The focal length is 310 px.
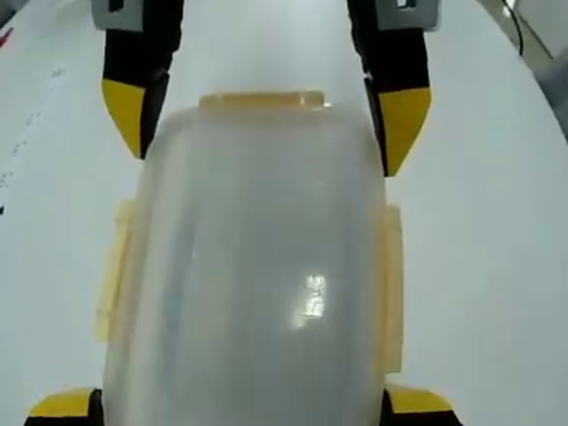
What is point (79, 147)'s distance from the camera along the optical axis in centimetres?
23.6

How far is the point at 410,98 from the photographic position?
104 mm

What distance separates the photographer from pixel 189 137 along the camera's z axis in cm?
17.0

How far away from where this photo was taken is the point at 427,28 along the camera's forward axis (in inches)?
3.36

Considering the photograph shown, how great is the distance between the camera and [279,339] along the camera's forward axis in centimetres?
12.1

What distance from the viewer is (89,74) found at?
0.285m

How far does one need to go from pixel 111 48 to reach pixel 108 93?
0.021 meters

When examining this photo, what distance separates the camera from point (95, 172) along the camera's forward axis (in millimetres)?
221

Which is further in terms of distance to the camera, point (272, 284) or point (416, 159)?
point (416, 159)

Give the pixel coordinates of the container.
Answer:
[253,298]

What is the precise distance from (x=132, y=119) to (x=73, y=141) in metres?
0.182

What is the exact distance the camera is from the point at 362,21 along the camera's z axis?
8.9 centimetres

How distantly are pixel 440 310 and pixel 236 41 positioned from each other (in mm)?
294

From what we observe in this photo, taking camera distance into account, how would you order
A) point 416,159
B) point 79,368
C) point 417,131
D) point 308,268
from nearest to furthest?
1. point 417,131
2. point 308,268
3. point 79,368
4. point 416,159

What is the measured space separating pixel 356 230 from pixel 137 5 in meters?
0.135

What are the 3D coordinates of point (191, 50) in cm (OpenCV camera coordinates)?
(-8.9, -17.2, 27.8)

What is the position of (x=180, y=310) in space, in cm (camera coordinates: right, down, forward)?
(-4.6, 4.4, 12.9)

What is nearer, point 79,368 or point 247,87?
point 79,368
